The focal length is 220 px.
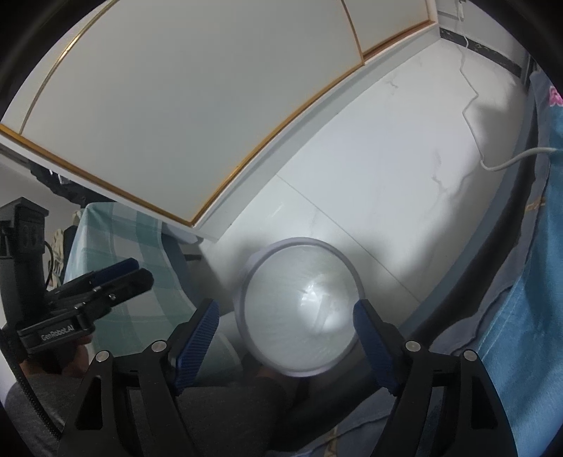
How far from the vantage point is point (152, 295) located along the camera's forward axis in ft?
1.132

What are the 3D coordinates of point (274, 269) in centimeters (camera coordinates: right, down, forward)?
(-2.1, 4.2, 35.9)

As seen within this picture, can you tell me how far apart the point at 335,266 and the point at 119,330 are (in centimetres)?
34.2

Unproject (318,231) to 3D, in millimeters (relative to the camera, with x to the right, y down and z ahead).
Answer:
(79, -30, 543)

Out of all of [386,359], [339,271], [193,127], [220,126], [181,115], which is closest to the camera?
[386,359]

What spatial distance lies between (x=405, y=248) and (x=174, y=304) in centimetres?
50.3

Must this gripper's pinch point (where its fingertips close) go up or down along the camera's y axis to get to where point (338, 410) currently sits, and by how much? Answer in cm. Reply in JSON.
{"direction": "down", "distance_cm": 16.0}

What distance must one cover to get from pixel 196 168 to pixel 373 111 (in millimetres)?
559

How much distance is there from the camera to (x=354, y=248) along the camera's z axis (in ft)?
1.618

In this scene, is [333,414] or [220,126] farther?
[220,126]

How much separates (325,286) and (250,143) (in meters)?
0.397

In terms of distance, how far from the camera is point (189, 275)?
20.15 inches

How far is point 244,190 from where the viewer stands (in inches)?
23.81

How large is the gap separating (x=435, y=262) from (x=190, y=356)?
0.488 metres

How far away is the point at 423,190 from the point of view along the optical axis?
0.445 metres

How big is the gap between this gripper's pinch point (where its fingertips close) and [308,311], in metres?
0.339

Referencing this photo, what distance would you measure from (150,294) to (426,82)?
3.413 feet

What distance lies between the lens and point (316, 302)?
0.447m

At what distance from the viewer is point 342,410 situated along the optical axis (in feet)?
0.628

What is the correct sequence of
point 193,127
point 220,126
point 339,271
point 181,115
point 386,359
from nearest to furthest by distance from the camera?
point 386,359, point 339,271, point 181,115, point 193,127, point 220,126

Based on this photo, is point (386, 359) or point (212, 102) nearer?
point (386, 359)

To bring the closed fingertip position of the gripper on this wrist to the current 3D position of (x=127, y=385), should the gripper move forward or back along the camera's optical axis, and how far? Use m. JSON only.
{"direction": "back", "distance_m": 0.075}

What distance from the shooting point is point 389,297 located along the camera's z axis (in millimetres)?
427

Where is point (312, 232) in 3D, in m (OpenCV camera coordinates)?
(0.063, -0.027, 0.551)

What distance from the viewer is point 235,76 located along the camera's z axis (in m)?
0.354

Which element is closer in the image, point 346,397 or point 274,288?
point 346,397

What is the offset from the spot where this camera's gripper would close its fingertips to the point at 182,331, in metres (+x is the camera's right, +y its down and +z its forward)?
(-0.046, 0.001, -0.050)
